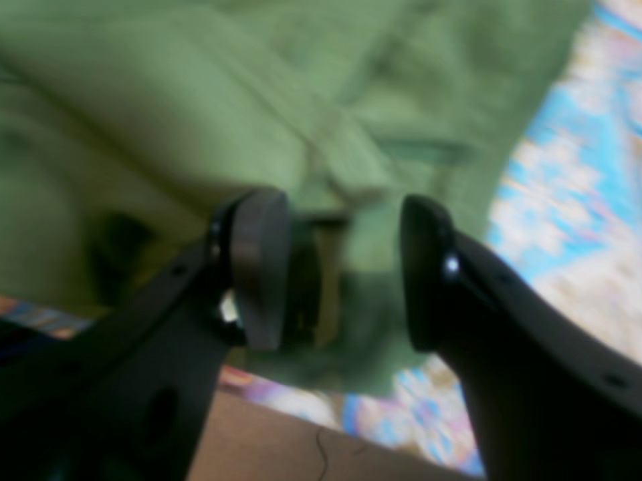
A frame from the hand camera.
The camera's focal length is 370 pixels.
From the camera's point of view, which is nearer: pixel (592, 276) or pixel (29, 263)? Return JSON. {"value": "pixel (29, 263)"}
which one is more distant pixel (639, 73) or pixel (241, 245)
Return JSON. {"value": "pixel (639, 73)"}
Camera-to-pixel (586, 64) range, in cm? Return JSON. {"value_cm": 17}
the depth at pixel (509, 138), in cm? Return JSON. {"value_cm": 16}
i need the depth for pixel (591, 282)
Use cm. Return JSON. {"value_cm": 18}
